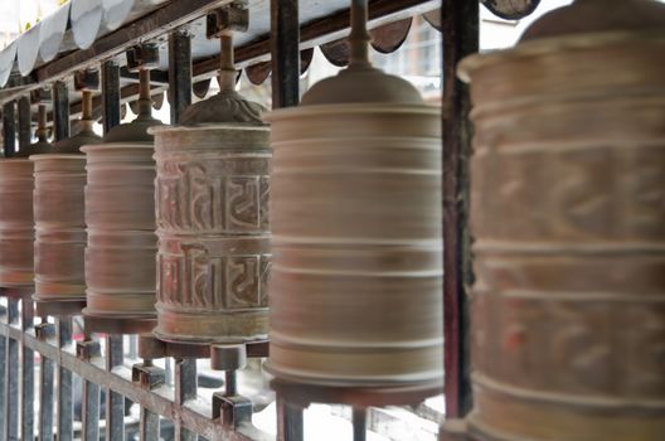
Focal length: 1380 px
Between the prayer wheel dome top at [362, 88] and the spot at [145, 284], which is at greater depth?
Of the prayer wheel dome top at [362, 88] and the spot at [145, 284], the camera is farther from the spot at [145, 284].
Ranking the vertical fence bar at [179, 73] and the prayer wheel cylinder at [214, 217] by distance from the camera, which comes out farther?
Checking the vertical fence bar at [179, 73] against the prayer wheel cylinder at [214, 217], the farther from the camera turns out to be the vertical fence bar.
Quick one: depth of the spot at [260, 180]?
From the lens, the spot at [260, 180] is about 1.69m away.
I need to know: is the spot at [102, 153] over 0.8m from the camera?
yes
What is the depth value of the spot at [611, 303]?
From the viewpoint of this photo, the spot at [611, 303] is 1.16m away.
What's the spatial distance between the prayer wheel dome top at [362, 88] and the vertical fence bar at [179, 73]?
In the real scene, the prayer wheel dome top at [362, 88] and the vertical fence bar at [179, 73] are separated by 0.70m, point to point.
